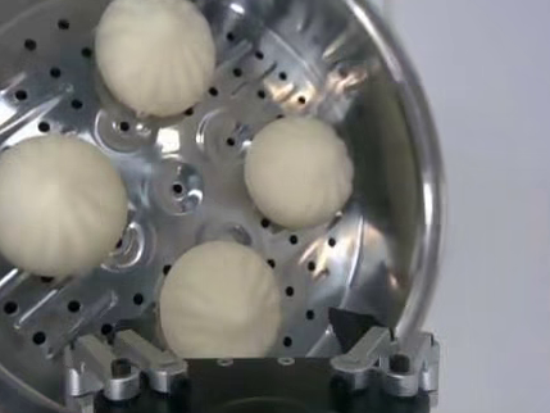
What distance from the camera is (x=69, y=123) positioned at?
24.8cm

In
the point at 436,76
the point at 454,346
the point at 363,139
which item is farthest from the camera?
the point at 436,76

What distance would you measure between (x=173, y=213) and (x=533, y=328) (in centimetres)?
36.2

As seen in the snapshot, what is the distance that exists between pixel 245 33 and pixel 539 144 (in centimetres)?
33.6

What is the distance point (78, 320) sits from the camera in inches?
9.03

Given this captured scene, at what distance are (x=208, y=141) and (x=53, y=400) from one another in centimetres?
18.1

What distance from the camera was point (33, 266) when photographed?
0.200 m

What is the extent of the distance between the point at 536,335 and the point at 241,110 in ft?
1.148

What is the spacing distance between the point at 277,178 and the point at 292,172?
0.036 feet

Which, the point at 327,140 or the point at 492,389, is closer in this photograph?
the point at 327,140

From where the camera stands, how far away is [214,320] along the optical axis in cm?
22.9

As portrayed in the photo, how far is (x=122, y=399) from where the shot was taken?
0.451 ft

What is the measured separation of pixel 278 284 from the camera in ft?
0.945

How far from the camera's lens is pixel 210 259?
0.757 feet

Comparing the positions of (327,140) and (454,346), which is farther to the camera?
(454,346)

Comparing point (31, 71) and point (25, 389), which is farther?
point (31, 71)

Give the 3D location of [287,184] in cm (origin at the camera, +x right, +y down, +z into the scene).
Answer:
(0.7, -1.4, 27.2)

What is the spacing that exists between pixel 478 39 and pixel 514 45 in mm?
44

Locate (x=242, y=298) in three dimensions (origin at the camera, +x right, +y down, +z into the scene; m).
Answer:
(-0.018, 0.049, 0.226)

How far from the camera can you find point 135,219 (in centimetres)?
25.4

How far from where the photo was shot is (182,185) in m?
0.272

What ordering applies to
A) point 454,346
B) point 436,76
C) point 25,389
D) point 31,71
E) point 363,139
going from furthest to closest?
1. point 436,76
2. point 454,346
3. point 363,139
4. point 31,71
5. point 25,389

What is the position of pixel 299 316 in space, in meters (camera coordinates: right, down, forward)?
(0.016, 0.075, 0.290)
